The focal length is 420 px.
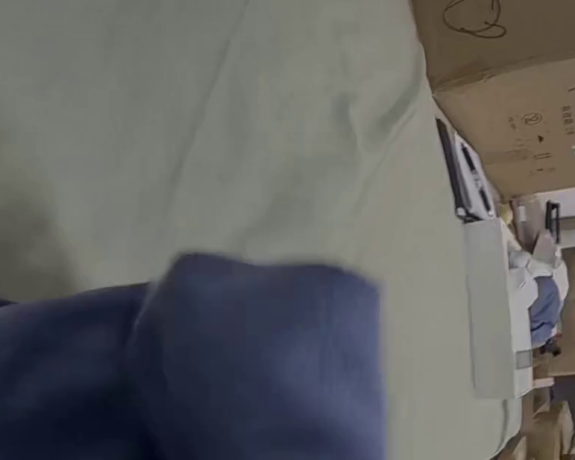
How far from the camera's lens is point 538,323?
937 mm

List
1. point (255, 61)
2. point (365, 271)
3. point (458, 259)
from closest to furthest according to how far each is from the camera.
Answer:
point (255, 61) → point (365, 271) → point (458, 259)

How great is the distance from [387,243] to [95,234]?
0.286 m

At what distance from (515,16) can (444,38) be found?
0.430 feet

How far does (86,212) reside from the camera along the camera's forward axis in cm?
17.2

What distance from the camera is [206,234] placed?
0.223 m

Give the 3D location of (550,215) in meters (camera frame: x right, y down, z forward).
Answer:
(0.929, -0.094, 1.336)

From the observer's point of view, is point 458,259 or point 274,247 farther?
point 458,259

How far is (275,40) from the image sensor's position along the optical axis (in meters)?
0.319

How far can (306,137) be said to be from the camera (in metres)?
0.320

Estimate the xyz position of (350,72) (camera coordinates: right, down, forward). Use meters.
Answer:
(0.061, -0.161, 0.414)

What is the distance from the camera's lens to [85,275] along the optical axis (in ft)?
0.540

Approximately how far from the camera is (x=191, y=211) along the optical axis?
21.9cm

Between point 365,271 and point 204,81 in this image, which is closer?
point 204,81

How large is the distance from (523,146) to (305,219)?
0.695m

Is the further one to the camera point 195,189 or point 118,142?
point 195,189

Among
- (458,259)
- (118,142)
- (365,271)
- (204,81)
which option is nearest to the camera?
(118,142)

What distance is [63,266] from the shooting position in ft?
0.519

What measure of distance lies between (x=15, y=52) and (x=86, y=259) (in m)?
0.101

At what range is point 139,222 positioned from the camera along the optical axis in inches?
7.60

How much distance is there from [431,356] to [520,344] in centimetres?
27.8

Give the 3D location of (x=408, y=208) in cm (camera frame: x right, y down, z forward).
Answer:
(13.3, -2.7, 45.9)

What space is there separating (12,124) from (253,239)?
14.7cm
